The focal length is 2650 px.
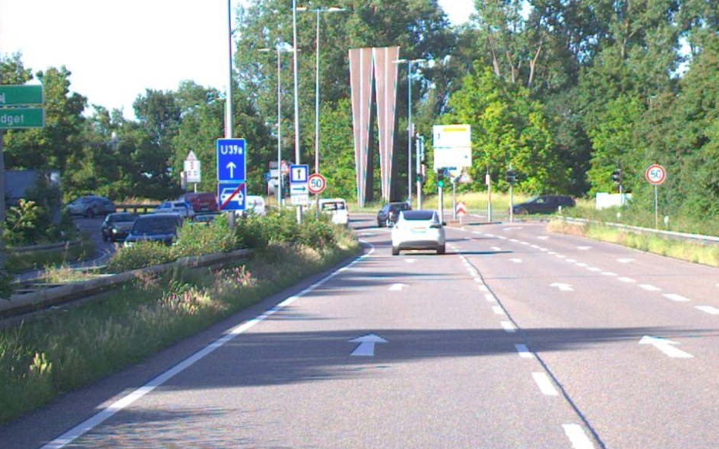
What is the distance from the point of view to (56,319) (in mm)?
24439

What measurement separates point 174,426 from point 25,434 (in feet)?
4.00

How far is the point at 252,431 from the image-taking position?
18072 millimetres

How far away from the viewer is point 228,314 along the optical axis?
3507cm

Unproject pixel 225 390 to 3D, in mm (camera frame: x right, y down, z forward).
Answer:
(-1117, 1383, 22197)

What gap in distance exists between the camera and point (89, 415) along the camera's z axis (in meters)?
19.4

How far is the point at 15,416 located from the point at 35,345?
3407mm

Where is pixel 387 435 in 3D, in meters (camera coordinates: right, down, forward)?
(0.19, 1.43, 17.95)

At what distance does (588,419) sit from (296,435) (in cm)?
255

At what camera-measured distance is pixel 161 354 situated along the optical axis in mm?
26531

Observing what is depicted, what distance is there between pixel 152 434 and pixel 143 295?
45.5ft

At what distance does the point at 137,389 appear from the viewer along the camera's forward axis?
72.8 ft

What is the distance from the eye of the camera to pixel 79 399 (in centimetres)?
2128

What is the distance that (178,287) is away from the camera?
34175 millimetres

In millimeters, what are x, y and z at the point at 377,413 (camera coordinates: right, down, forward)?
(130, 1394, 19693)

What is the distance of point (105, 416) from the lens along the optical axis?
19501mm
